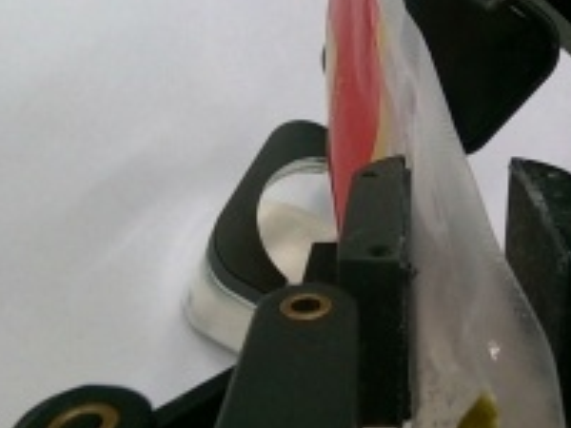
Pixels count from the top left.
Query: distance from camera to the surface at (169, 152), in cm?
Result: Roughly 31.6 cm
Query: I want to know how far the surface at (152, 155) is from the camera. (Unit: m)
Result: Roughly 0.313 m
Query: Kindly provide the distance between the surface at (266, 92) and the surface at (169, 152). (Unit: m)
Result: Roughly 0.065 m
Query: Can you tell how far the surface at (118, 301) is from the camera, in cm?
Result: Roughly 28.2 cm
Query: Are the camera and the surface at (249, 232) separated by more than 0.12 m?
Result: Yes
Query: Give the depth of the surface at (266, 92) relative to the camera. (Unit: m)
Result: Roughly 0.345 m
